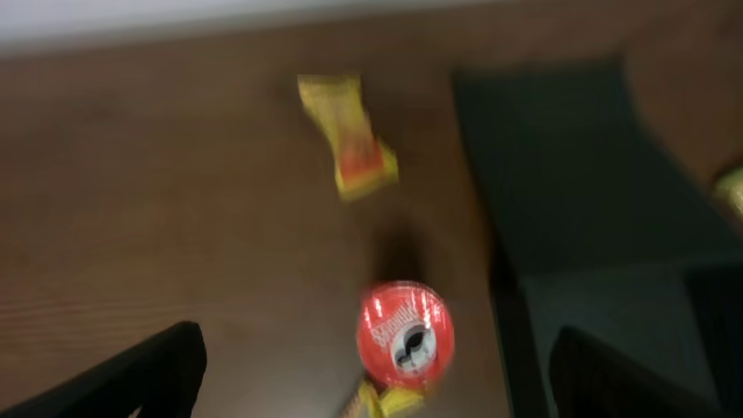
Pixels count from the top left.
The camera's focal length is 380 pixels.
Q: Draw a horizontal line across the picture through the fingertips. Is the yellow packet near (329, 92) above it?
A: Yes
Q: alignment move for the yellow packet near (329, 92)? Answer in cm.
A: Left by 4.7 centimeters / up by 1.0 centimeters
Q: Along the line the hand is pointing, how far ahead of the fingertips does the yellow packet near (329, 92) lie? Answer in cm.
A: 32.7 centimeters
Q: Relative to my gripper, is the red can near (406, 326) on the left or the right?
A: Right
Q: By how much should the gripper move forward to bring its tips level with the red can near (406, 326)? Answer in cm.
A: 13.4 centimeters
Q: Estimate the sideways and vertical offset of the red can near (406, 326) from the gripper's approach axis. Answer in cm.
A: Right by 2.3 centimeters / down by 12.1 centimeters
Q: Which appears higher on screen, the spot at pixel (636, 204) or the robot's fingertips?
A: The spot at pixel (636, 204)
